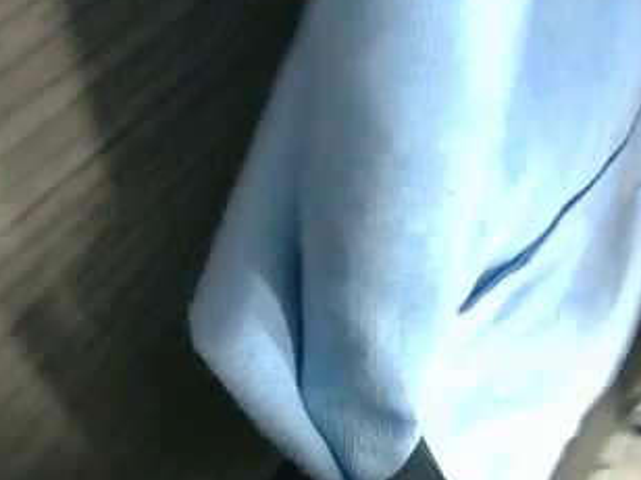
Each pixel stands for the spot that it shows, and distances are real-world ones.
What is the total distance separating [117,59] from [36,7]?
0.01 m

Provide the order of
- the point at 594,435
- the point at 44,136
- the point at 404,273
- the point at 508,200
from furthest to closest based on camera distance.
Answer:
the point at 594,435 → the point at 508,200 → the point at 404,273 → the point at 44,136

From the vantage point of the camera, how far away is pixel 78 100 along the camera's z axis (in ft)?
0.28

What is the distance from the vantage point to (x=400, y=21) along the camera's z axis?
3.89 inches

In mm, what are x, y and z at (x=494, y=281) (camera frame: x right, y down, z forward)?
(36, 9, 167)

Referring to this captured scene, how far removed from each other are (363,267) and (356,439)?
2.3cm

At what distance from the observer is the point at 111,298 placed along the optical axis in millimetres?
99

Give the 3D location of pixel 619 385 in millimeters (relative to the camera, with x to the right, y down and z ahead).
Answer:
(170, 83, 449)

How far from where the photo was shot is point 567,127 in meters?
0.16

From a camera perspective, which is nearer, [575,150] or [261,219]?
[261,219]

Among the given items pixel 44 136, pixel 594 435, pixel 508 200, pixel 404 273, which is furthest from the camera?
pixel 594 435

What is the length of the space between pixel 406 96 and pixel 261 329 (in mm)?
33

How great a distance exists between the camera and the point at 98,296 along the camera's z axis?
0.10m

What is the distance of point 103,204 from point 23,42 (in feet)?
0.07

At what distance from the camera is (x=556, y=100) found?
0.15 meters

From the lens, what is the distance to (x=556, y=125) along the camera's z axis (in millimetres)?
157

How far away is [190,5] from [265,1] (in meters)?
0.01

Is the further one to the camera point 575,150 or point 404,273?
point 575,150

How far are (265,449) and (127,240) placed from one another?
0.06 m

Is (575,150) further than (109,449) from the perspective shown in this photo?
Yes

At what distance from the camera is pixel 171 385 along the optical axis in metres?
0.11

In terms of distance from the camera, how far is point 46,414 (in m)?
0.10

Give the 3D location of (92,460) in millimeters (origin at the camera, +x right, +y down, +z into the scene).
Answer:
(-29, 28, 105)
